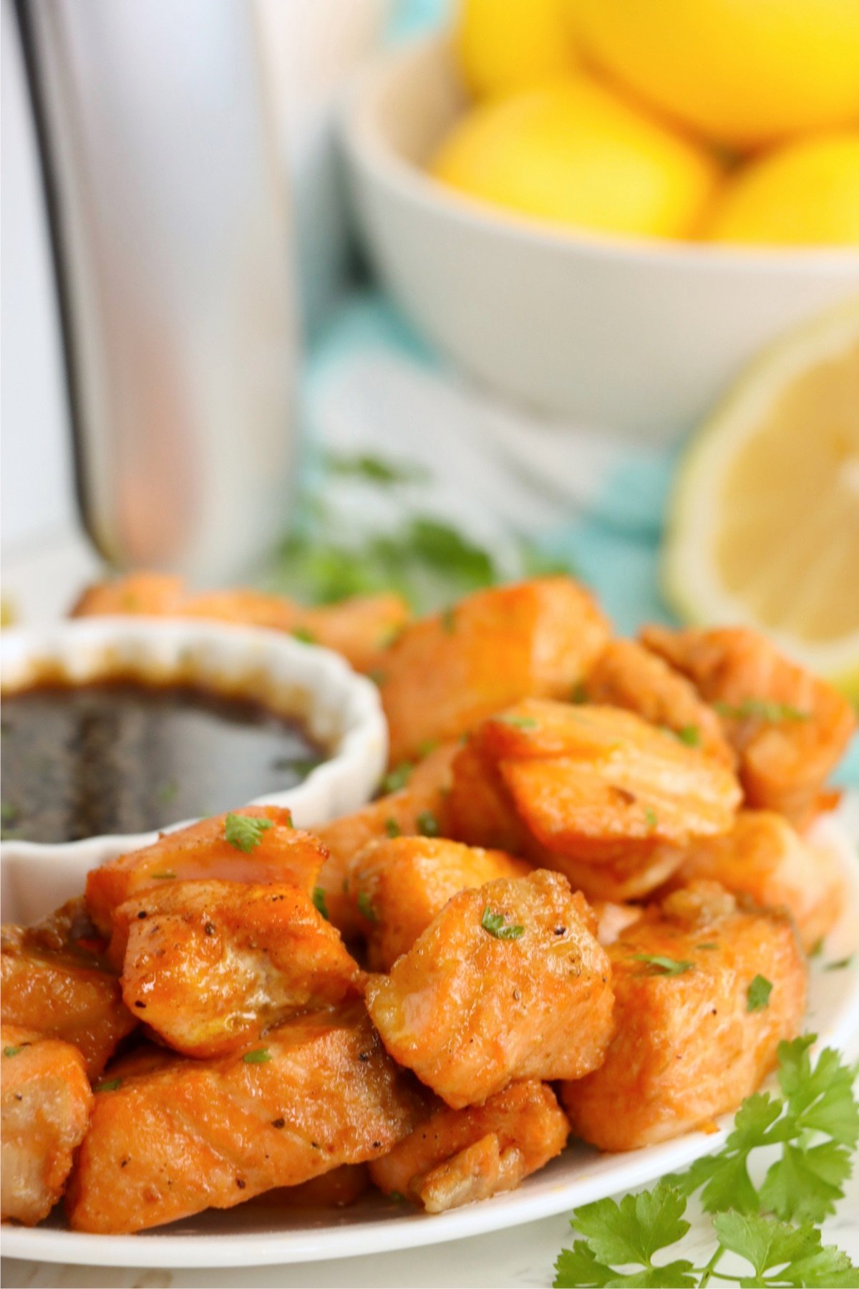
Which lies at the greater depth: the golden-brown salmon piece @ 238,1124 or the whole lemon @ 580,161? Return JSON.
=> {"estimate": "whole lemon"}
From end to end, how long is the golden-brown salmon piece @ 238,1124? (in centimeters) Return JSON.
=> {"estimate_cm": 4.8}
